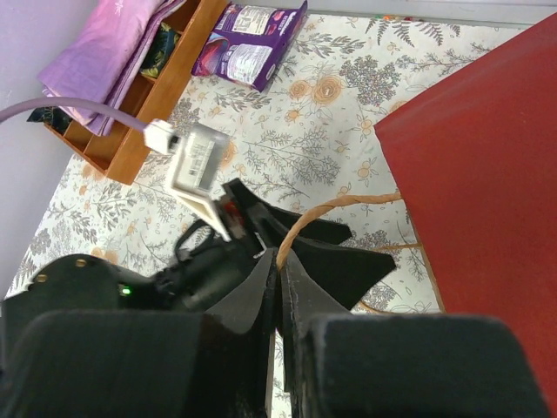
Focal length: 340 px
Prompt: camera to pixel (367,106) distance pls
[centimeters]
Response: 41.1 cm

Prompt: How do pixel (166,298) and pixel (311,100) compare, which is closer to the camera?
Response: Pixel (166,298)

Prompt: Could you estimate how far pixel (281,266) is from the camera? [centimeters]
Response: 12.0 cm

Prompt: 100 cm: is pixel (117,246) farther than that from the camera?
Response: No

